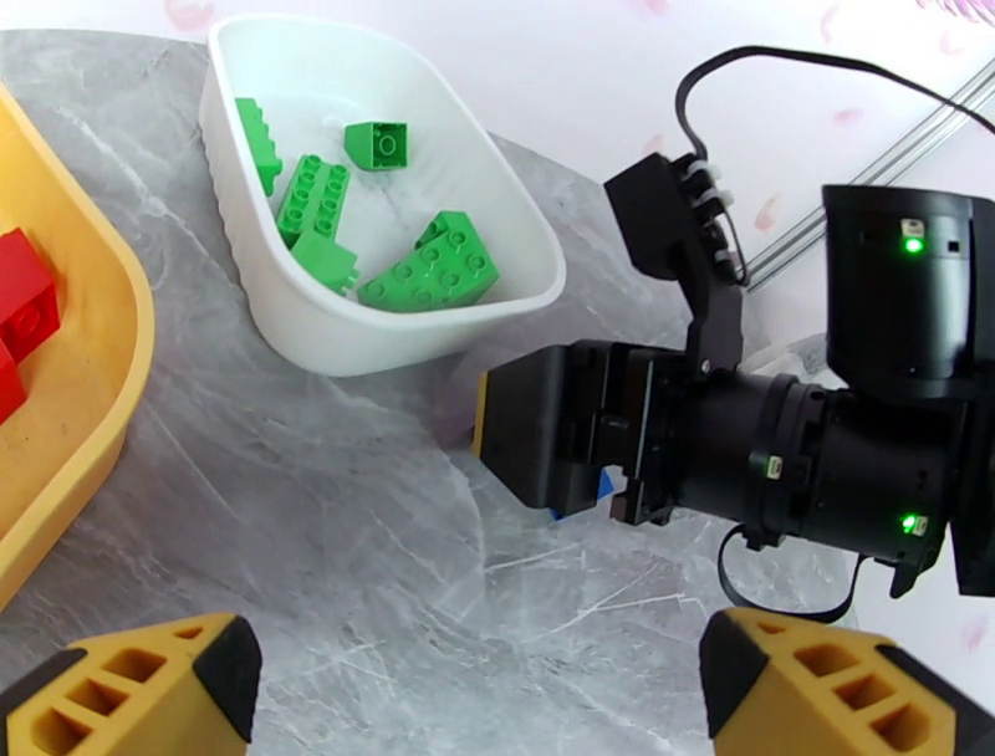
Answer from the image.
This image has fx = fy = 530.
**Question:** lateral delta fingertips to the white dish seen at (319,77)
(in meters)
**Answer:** Left by 0.115 m

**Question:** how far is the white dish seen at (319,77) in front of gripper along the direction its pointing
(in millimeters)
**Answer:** Around 309 mm

